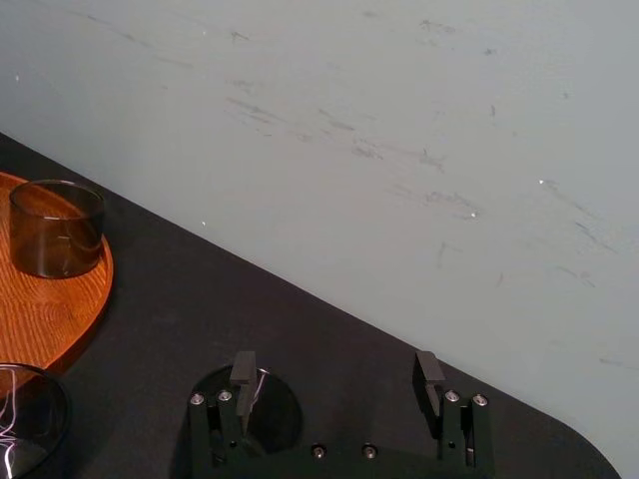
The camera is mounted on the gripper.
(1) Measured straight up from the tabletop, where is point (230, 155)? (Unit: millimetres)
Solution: roughly 102 millimeters
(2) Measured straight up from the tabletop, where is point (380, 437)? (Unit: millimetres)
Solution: roughly 0 millimeters
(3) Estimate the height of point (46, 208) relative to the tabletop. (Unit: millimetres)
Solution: roughly 39 millimeters
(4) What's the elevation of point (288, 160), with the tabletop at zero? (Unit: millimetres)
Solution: roughly 123 millimeters
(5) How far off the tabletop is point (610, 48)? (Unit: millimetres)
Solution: roughly 310 millimeters
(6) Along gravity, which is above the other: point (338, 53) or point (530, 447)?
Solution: point (338, 53)
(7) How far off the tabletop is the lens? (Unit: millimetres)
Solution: roughly 239 millimeters
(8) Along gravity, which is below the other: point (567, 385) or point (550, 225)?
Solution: point (567, 385)
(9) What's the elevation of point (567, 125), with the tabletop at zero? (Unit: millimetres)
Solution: roughly 251 millimeters
